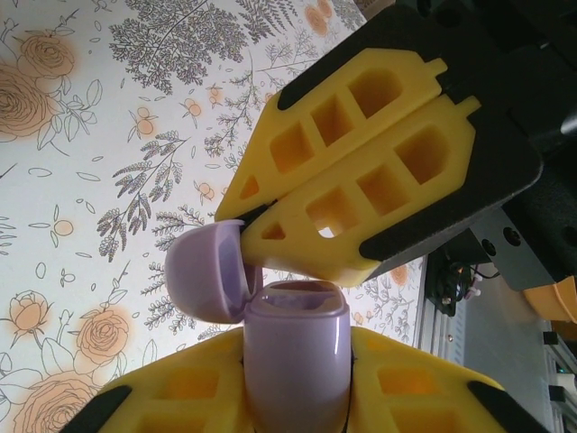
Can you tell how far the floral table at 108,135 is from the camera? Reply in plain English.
From where the picture was taken, the floral table at 108,135 is about 22.8 cm away.
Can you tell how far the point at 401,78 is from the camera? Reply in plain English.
From where the picture was taken, the point at 401,78 is about 7.9 cm away.
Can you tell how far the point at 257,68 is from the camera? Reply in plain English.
From where the picture was taken, the point at 257,68 is about 34.5 cm away.
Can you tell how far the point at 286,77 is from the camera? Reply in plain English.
From where the picture was taken, the point at 286,77 is about 37.3 cm away.
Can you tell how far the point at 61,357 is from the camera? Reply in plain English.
From where the picture was taken, the point at 61,357 is about 18.3 cm away.
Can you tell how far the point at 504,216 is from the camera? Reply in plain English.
From where the picture was taken, the point at 504,216 is about 10.7 cm away.
